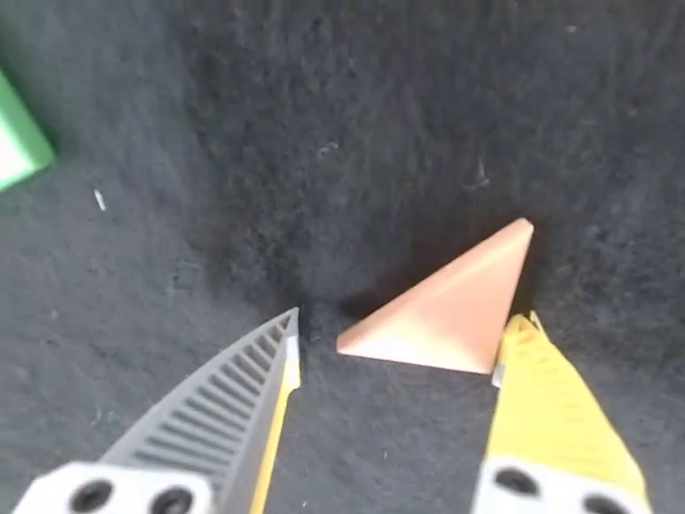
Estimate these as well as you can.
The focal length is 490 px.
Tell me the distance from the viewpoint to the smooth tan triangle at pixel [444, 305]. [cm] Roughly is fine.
11
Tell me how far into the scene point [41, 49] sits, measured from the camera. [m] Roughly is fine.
0.10
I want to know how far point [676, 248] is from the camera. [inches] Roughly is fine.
4
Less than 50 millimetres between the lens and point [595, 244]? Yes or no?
No
